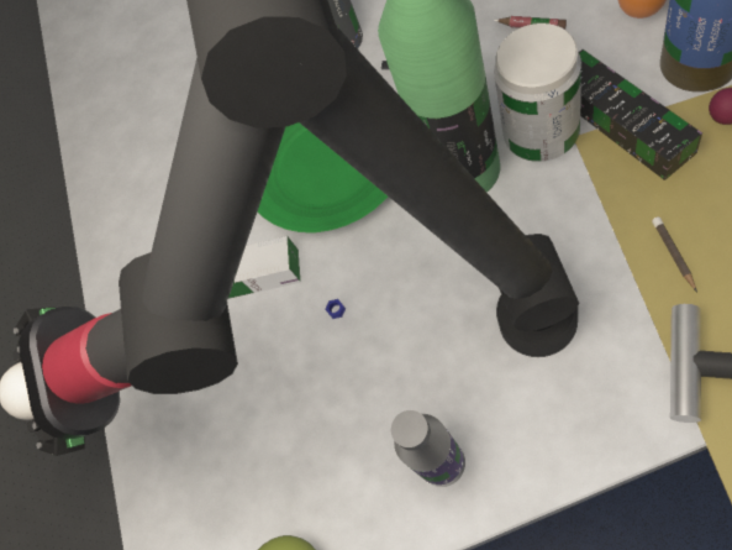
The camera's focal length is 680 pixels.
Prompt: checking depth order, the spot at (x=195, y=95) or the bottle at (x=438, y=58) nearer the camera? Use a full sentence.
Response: Looking at the spot at (x=195, y=95) and the bottle at (x=438, y=58), the camera sits closer to the spot at (x=195, y=95).

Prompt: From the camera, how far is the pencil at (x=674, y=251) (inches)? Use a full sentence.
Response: From where the picture was taken, the pencil at (x=674, y=251) is about 26.9 in away.

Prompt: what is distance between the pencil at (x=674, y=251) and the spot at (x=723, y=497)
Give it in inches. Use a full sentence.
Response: The real-world distance between the pencil at (x=674, y=251) and the spot at (x=723, y=497) is approximately 34.5 in.

